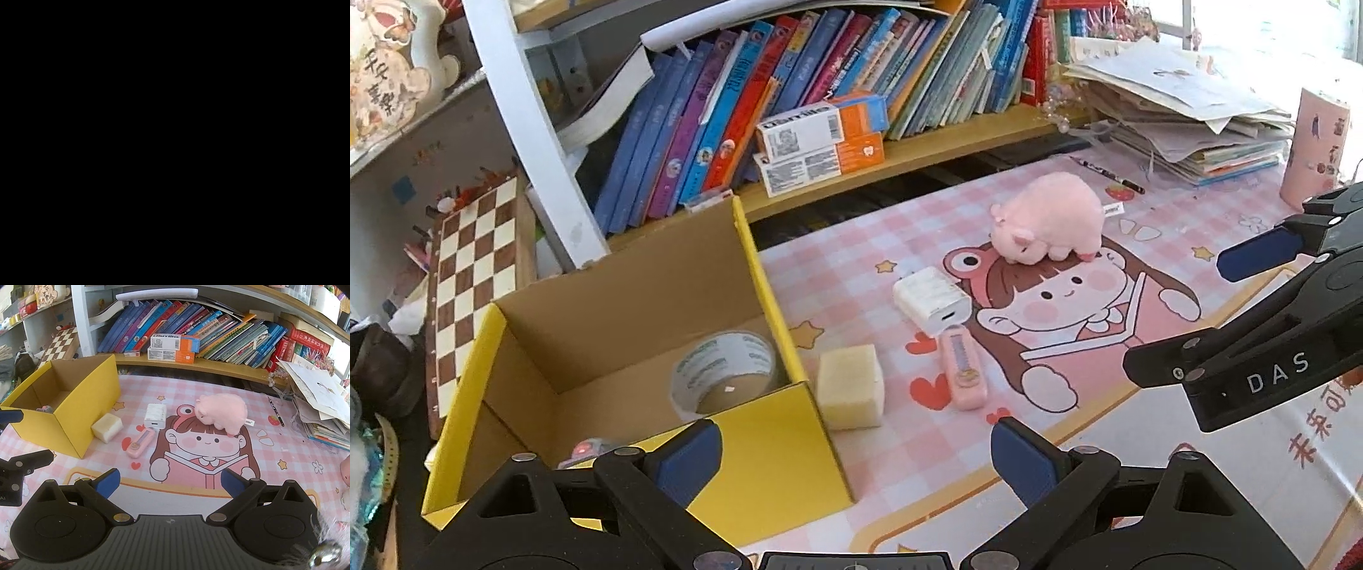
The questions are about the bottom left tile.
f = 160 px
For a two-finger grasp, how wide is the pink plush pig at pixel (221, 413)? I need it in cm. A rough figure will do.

The pink plush pig at pixel (221, 413): about 7 centimeters.

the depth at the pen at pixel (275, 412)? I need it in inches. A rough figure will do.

Depth: 15 inches.

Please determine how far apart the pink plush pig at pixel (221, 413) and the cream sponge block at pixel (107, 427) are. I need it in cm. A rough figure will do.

I get 22 centimeters.

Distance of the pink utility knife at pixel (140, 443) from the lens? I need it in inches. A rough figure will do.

Around 11 inches.

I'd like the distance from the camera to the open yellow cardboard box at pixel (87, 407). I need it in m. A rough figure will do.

About 0.28 meters.

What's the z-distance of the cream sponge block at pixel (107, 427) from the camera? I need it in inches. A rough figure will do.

That's 12 inches.

